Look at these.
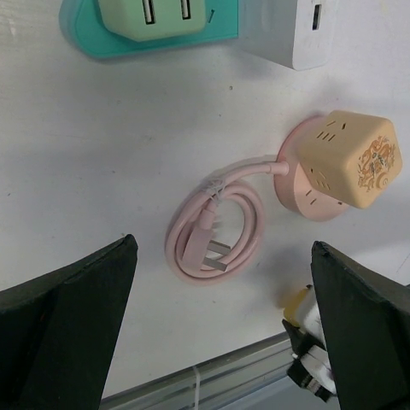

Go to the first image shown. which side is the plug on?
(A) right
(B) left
B
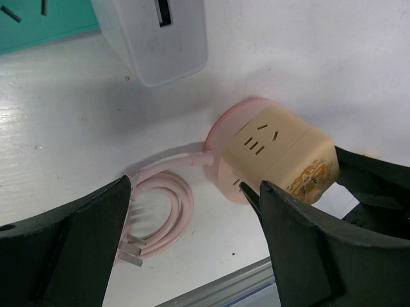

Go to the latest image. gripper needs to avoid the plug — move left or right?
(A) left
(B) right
A
